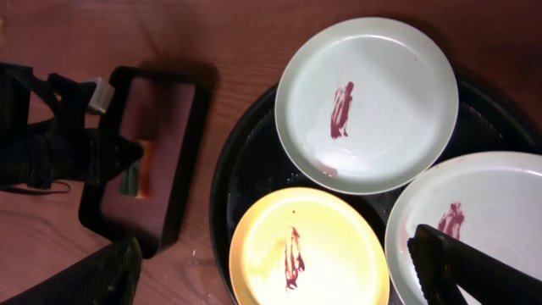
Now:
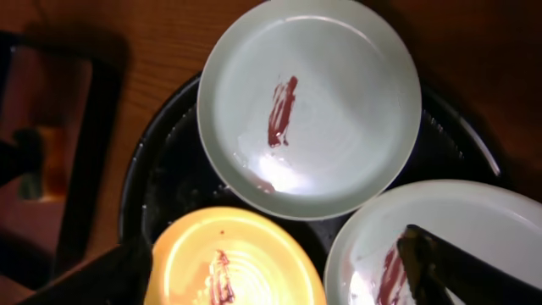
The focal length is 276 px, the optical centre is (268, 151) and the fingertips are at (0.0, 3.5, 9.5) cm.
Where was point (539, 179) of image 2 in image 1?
out of view
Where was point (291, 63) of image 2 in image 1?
[351, 71]
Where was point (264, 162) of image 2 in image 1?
[328, 151]
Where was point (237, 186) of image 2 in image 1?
[307, 171]
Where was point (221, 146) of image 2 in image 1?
[293, 141]
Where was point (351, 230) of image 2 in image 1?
[404, 203]
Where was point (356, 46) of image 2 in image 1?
[401, 54]
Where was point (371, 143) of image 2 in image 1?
[421, 126]
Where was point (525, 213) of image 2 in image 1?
out of view
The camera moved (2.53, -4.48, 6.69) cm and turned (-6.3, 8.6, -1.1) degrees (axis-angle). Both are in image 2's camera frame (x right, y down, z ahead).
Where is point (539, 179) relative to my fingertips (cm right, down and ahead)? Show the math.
In image 1: out of view, so can't triangulate
Estimated depth: about 21.2 cm
Right of the camera: about 21.1 cm
Down from the camera: about 2.2 cm
Offset = (right, down, depth) - fingertips = (21.1, 2.2, 21.2) - (0.0, 3.5, 9.5) = (21.1, -1.3, 11.7) cm
Is that point where the fingertips would close? no
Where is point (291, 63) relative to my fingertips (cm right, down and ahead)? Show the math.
In image 1: (351, 71)
Lens distortion: small
Corrected for the turn = (351, 71) rotated by (6.3, -8.6, 1.1) degrees = (311, 41)
Shift in y = 41 - 63 = -22 px
Pixels from centre = 41 - 151 = -110 px
Depth = (focal length * move down - pixels from centre * move ahead) / shift = (276 * (-4.48) - (-110) * 6.69) / (-22) = (-1236.48 - (-735.9)) / (-22) = -500.58 / (-22) = 22.8 cm
Right of the camera = (x - centre x) * depth / focal length = (291 - 268) * 22.8 / 276 = 1.9 cm
Down from the camera = (y - centre y) * depth / focal length = (63 - 151) * 22.8 / 276 = -7.3 cm
Offset = (right, down, depth) - fingertips = (1.9, -7.3, 22.8) - (0.0, 3.5, 9.5) = (1.9, -10.8, 13.3) cm
Is that point where the fingertips would close? no
